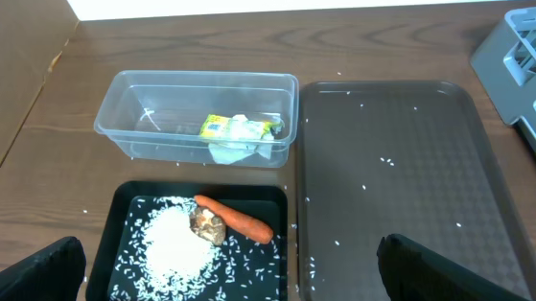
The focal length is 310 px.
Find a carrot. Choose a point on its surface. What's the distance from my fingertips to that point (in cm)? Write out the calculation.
Where the fingertips would meet: pixel (229, 251), depth ~ 9.5 cm
Carrot: pixel (240, 221), depth ~ 45.7 cm
Ahead = object depth - fingertip depth = 45.7 - 9.5 = 36.2 cm
Right of the fingertips ~ 1.2 cm
Down from the fingertips ~ 8.5 cm
Total distance = sqrt(ahead**2 + right**2 + down**2) = sqrt(36.2**2 + 1.2**2 + 8.5**2) = 37.2 cm
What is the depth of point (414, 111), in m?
0.546
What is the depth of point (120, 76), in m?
0.551
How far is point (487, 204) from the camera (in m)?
0.448
